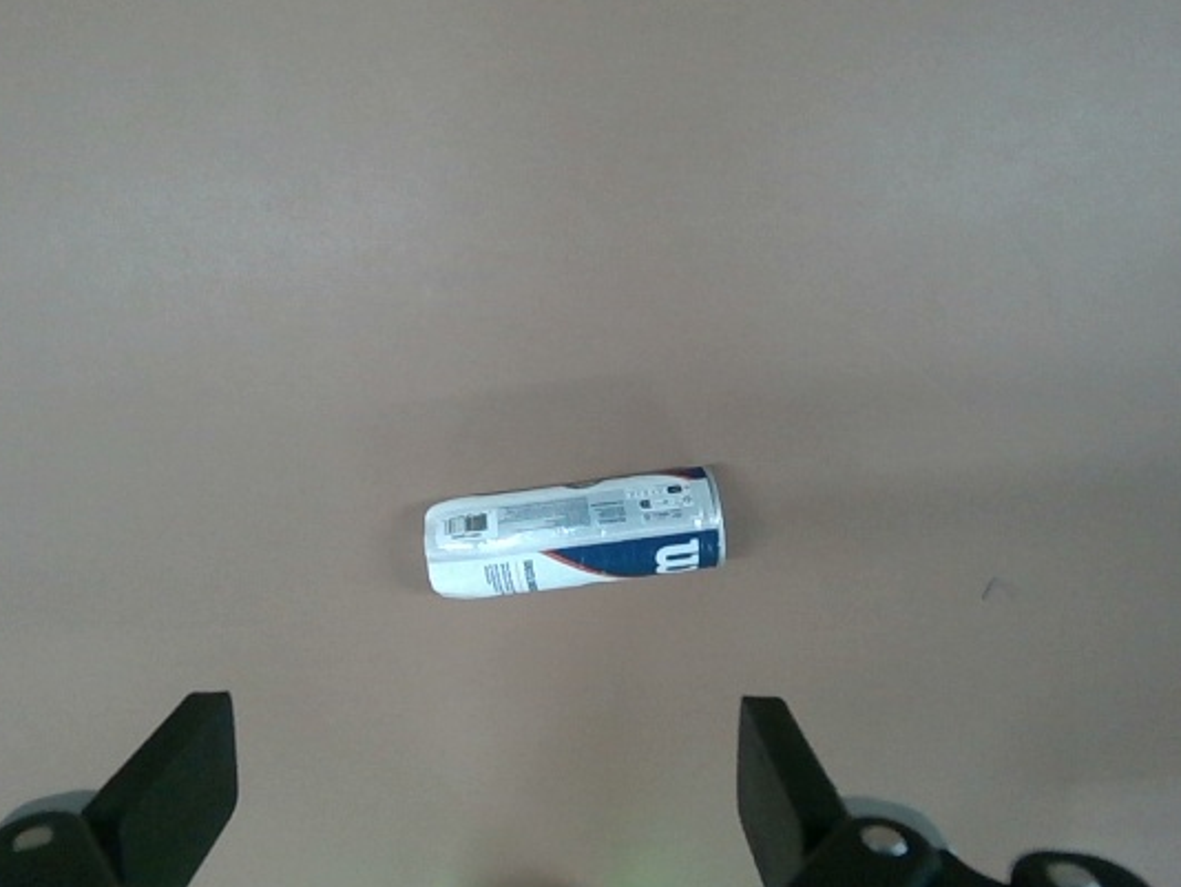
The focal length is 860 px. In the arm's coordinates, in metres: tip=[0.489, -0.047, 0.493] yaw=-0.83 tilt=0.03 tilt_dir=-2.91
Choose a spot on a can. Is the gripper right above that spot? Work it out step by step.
Can: pixel (649, 523)
Spot straight below the gripper: (536, 430)
Gap right in the image ≈ 0.078 m
Gap up in the image ≈ -0.057 m
Image right, in the arm's axes = (cos(yaw), sin(yaw)) = (cos(-0.83), sin(-0.83)) = (0.675, -0.738)
Image up, in the arm's axes = (-sin(yaw), cos(yaw)) = (0.738, 0.675)
Move = gap right × image right + gap up × image up = 0.078 × (0.675, -0.738) + (-0.057) × (0.738, 0.675) = (0.011, -0.096) m
Target = tip + move = (0.489, -0.047) + (0.011, -0.096) = (0.500, -0.143) m
Length of the move = √(0.011² + (-0.096)²) = 0.097 m
Lined up (within 0.02 m)? 0.097 ≥ 0.02, so no
